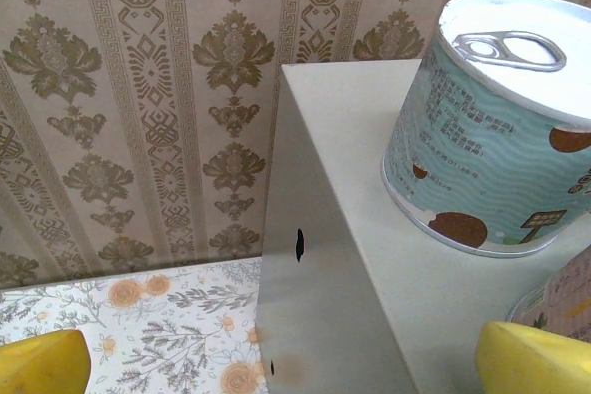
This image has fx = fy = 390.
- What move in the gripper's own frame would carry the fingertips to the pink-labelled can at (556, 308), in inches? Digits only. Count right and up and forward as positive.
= [+2.8, +0.2, +0.3]
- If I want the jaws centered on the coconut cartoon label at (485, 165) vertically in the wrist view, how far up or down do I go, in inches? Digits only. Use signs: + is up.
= +1.2
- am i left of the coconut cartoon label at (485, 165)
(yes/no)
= yes
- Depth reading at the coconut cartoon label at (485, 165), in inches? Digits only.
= 4.6
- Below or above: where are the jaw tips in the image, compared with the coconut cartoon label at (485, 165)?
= below
